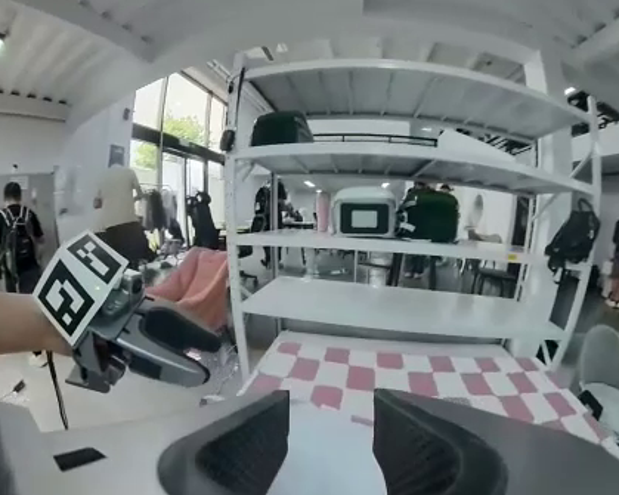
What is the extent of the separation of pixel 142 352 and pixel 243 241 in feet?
3.214

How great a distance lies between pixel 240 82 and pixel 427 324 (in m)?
1.550

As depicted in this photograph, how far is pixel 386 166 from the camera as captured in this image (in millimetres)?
1274

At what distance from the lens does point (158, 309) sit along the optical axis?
0.794ft

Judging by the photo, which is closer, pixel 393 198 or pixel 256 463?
pixel 256 463

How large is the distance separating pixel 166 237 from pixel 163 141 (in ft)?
6.873

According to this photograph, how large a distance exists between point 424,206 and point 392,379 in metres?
0.841

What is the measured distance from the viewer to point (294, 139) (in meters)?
1.118

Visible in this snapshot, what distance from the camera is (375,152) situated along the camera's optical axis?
90.8 centimetres

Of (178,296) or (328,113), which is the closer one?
(328,113)

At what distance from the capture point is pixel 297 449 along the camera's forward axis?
27.5cm

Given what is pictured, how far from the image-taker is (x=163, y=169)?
14.713ft

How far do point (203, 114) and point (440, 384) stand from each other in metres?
7.085

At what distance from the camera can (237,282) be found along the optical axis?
116.2 centimetres

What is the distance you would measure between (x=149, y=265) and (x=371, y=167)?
4.319 metres

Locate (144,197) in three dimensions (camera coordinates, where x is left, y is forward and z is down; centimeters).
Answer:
(298.7, 363.5, -97.2)

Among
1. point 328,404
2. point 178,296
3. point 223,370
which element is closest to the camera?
point 328,404

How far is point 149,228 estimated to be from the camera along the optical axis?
382.6cm

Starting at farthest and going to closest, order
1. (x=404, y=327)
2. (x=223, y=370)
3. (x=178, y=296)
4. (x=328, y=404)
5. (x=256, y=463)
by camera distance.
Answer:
1. (x=178, y=296)
2. (x=223, y=370)
3. (x=404, y=327)
4. (x=328, y=404)
5. (x=256, y=463)

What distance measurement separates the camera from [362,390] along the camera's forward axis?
1.343 feet

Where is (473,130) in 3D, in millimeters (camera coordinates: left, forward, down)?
(-1141, 1298, -884)

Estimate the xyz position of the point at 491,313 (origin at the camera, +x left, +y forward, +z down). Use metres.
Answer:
(-1.127, 1.084, 0.386)
